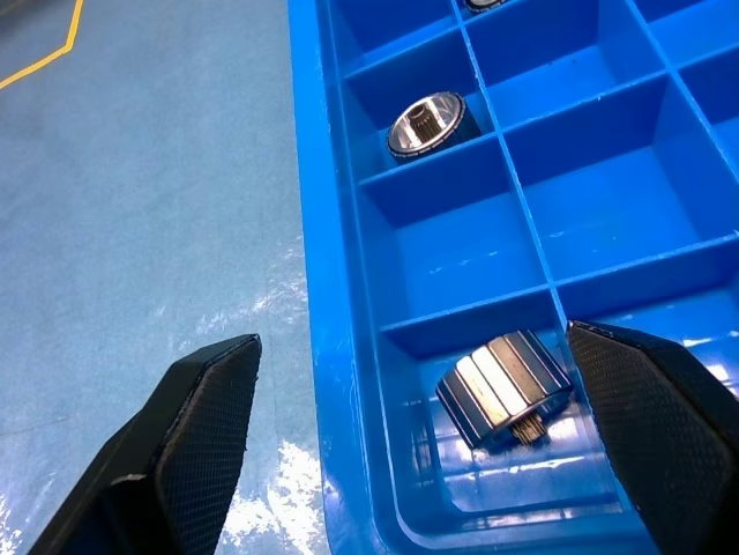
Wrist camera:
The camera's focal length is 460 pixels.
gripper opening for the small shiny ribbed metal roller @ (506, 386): 3 centimeters
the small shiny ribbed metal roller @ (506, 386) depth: 12 centimeters
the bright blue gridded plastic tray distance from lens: 16 centimeters
